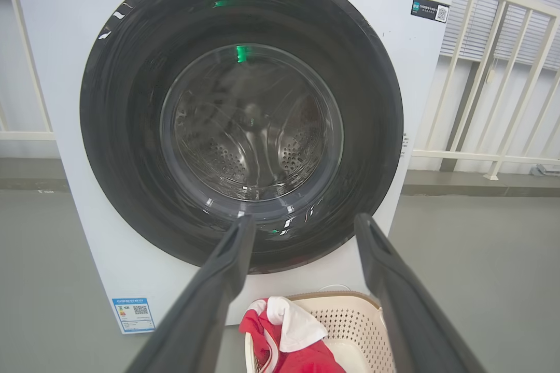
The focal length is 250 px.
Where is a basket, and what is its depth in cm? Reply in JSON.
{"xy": [346, 311], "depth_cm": 56.7}
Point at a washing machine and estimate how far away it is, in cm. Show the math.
Pixel: (235, 105)
Opposite edges: (64, 166), (406, 166)
Span in the image = 406 - 64 = 342 px
Real span ≈ 59.8 cm
Depth = focal length * real span / span in the image = 250 * 59.8 / 342 = 43.7 cm
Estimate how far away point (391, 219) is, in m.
0.540
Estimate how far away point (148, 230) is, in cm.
42.4
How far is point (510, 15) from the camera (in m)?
1.100
